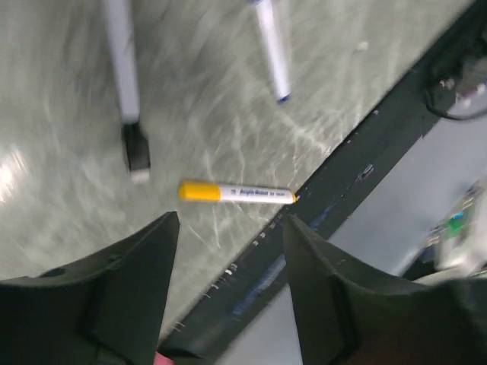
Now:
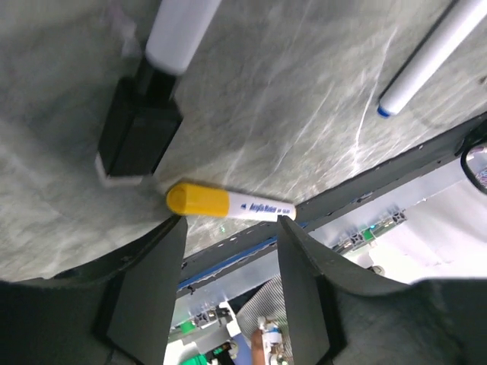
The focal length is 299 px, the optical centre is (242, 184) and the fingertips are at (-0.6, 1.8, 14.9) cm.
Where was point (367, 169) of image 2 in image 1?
[338, 144]
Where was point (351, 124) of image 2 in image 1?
[274, 114]
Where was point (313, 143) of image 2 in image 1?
[256, 135]
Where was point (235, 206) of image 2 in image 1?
[225, 191]
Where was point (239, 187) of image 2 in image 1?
[227, 180]
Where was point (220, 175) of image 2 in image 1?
[204, 173]
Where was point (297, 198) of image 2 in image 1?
[290, 184]
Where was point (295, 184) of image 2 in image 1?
[274, 171]
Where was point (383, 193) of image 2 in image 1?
[393, 163]
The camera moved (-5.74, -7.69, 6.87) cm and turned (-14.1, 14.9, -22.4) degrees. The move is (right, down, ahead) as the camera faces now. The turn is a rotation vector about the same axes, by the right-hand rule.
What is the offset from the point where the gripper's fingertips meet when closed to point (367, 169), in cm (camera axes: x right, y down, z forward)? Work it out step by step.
Match in image 1: (338, 144)
Lens distortion: small
Without the rotation = (338, 144) rotated by (14.1, -14.9, 22.4) degrees = (283, 97)
Shift in x = 283 - 367 = -84 px
Pixels from centre = 283 - 242 = 41 px
Depth = (focal length * move right - pixels from centre * move ahead) / shift = (299 * (-5.74) - 41 * 6.87) / (-84) = (-1716.26 - 281.67) / (-84) = -1997.93 / (-84) = 23.8 cm
Right of the camera ≈ 10.1 cm
Down from the camera ≈ -1.2 cm
From the fingertips = (right, down, depth) - fingertips = (10.1, -1.2, 23.8) - (-0.6, 1.8, 14.9) = (10.7, -3.0, 8.9) cm
Between the fingers? no
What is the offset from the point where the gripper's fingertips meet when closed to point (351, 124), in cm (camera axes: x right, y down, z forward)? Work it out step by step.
Match in image 1: (274, 114)
Lens distortion: small
Without the rotation = (274, 114) rotated by (14.1, -14.9, 22.4) degrees = (238, 36)
Shift in x = 238 - 351 = -113 px
Pixels from centre = 238 - 242 = -4 px
Depth = (focal length * move right - pixels from centre * move ahead) / shift = (299 * (-5.74) - (-4) * 6.87) / (-113) = (-1716.26 - (-27.48)) / (-113) = -1688.78 / (-113) = 14.9 cm
Right of the camera = (x - centre x) * depth / focal length = (351 - 242) * 14.9 / 299 = 5.4 cm
Down from the camera = (y - centre y) * depth / focal length = (124 - 184) * 14.9 / 299 = -3.0 cm
From the fingertips = (right, down, depth) - fingertips = (5.4, -3.0, 14.9) - (-0.6, 1.8, 14.9) = (6.0, -4.8, 0.0) cm
Between the fingers? no
